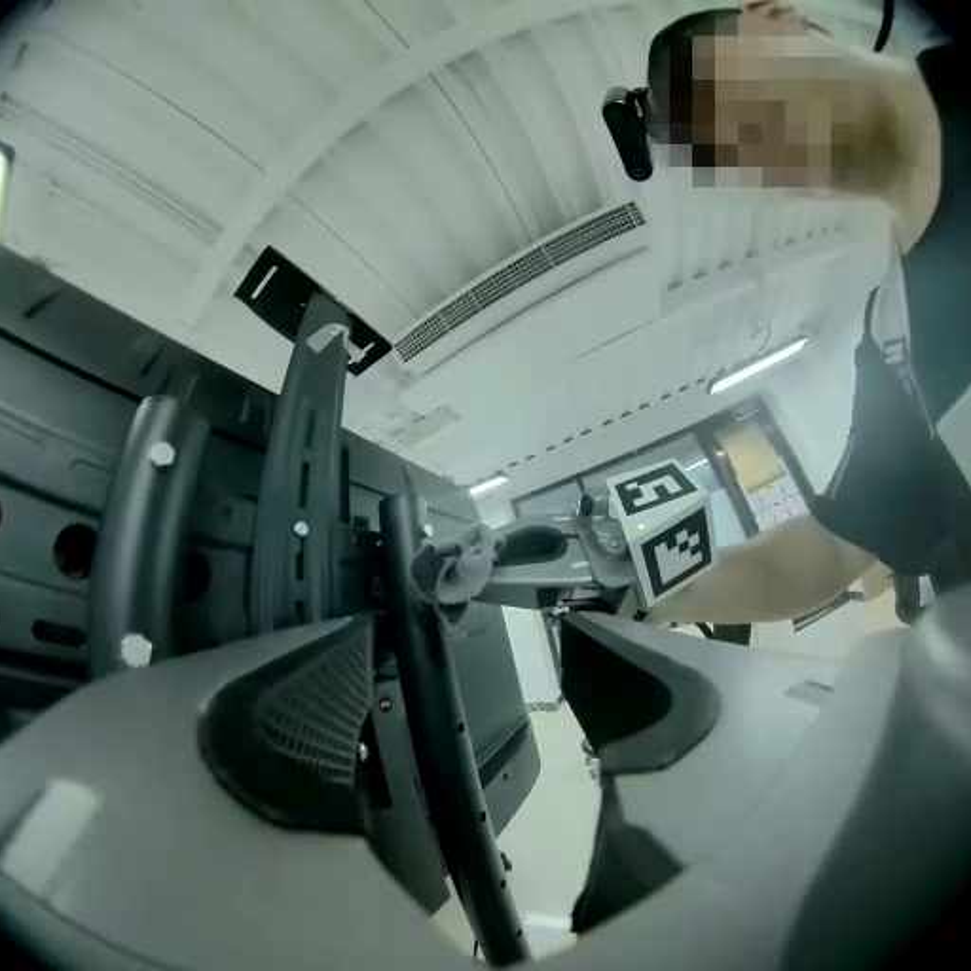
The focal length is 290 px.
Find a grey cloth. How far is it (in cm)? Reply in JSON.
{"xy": [452, 575], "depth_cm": 19.7}
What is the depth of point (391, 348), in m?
0.476
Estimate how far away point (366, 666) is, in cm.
8.1
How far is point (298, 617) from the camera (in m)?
0.181
